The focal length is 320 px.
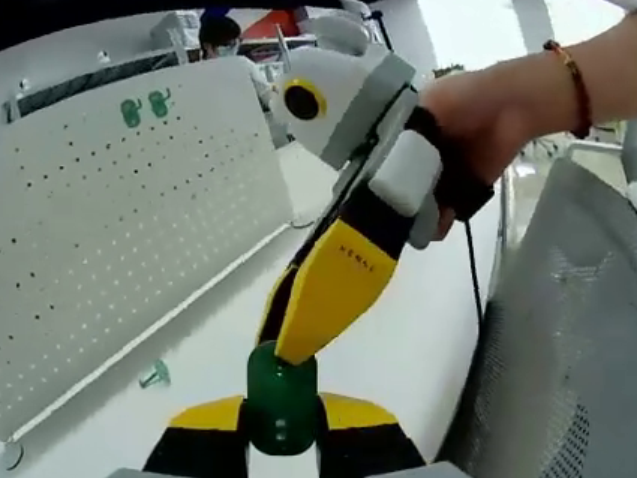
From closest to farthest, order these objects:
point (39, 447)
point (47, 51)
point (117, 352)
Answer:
point (39, 447) < point (117, 352) < point (47, 51)

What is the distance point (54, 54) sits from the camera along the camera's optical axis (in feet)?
5.68

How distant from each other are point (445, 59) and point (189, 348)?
5622 mm

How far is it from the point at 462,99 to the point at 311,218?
53.4 centimetres

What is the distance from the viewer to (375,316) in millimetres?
360

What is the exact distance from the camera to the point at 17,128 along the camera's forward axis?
0.790 ft

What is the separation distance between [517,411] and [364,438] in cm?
17.5

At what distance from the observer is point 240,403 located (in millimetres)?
96

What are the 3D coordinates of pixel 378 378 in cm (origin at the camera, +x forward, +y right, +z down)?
(27.9, 6.1, 13.2)

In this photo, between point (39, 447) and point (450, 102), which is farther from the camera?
point (39, 447)

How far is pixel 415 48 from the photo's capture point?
178.81 inches

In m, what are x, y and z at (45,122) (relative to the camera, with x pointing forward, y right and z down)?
(0.274, -0.344, -0.158)

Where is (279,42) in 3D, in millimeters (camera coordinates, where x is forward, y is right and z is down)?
(3240, -387, -2346)

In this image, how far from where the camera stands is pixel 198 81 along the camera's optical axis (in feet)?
1.54

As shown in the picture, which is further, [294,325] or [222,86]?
[222,86]

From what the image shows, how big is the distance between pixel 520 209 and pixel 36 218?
2.52 m

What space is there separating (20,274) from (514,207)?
2.56m

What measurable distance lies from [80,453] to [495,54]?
19.383 feet

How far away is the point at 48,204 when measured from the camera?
0.960ft

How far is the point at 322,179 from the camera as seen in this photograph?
3.072ft

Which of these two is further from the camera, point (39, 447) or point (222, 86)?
point (222, 86)

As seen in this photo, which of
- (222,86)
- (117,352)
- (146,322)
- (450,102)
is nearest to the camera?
(450,102)

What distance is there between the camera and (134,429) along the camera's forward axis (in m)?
0.26
